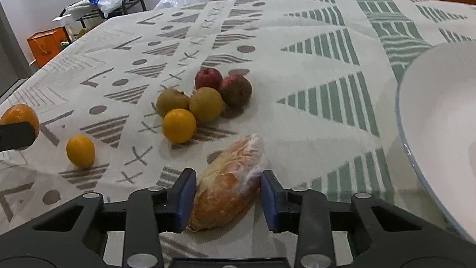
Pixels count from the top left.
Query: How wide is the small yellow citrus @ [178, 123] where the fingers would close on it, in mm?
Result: About 24 mm
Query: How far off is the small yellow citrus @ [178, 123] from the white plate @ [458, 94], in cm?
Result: About 21.3 cm
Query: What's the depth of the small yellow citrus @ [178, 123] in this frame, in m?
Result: About 0.205 m
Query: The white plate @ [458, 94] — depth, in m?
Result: About 0.177 m
